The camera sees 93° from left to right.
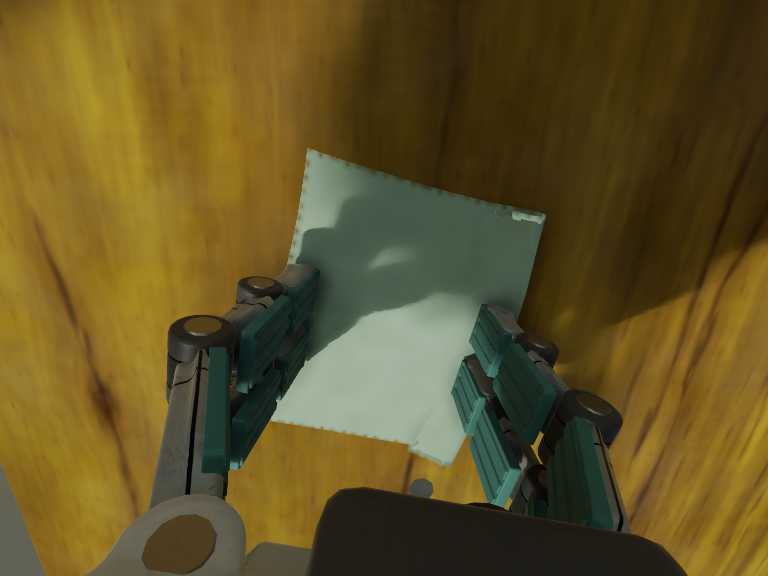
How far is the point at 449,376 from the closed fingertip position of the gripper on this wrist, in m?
0.04

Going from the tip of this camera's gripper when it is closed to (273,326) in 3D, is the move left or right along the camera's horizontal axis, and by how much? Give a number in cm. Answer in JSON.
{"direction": "left", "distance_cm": 3.3}

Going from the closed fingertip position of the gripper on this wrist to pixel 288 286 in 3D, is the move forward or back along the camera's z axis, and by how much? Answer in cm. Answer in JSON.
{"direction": "back", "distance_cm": 2.1}

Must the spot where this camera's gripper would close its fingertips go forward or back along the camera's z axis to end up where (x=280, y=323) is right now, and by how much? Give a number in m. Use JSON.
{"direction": "back", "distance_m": 0.036}

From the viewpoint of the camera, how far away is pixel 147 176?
0.460ft

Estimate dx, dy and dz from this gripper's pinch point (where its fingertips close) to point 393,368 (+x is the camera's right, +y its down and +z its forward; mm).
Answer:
(4, 12, 23)

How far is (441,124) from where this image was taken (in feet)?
0.44

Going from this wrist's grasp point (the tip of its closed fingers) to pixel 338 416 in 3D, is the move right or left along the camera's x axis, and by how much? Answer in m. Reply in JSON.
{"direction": "left", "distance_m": 0.023}

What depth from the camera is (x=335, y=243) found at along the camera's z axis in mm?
150

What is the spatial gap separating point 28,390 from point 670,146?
29.6 centimetres

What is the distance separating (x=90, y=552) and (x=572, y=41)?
34.5cm

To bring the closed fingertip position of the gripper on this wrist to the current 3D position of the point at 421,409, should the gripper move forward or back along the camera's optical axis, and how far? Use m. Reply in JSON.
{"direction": "forward", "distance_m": 0.032}

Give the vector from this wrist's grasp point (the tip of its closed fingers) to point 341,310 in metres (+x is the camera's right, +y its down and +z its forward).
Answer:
(-0.019, -0.016, 0.013)

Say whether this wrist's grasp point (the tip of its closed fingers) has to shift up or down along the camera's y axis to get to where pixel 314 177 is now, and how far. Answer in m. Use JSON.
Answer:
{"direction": "up", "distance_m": 0.068}

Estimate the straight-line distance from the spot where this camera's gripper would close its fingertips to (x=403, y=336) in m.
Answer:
0.02

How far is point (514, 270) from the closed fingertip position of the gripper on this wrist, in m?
0.06

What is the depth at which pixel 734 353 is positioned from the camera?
0.17 m

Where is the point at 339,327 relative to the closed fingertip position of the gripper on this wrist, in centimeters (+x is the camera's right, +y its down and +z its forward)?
(-2.1, -0.8, 1.5)

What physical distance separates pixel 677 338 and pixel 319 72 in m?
0.19

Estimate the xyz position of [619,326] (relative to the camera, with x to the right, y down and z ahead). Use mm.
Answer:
(106, 17, 165)
